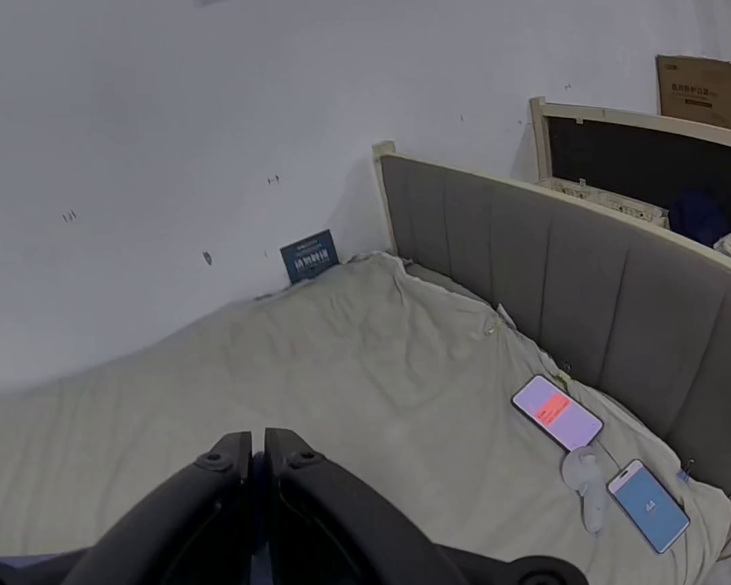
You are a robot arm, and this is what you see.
Q: Determine whether the point at (578, 182) is positioned at a distance of less than 300 cm from the camera.
A: Yes
Q: Checking: how far is the point at (200, 149) from my camera right now (centimetres)?
A: 95.7 cm
Q: What's the depth to the point at (347, 294) (centimetres)?
A: 107.4 cm
Q: Please report the distance between the lens and the point at (544, 1). Report lengths in centimetres.
A: 129.3 cm
Q: Estimate the camera's range to the point at (36, 184). Report lengths in centimetres.
A: 76.4 cm
Q: closer one? the point at (242, 217) / the point at (504, 440)
A: The point at (504, 440)
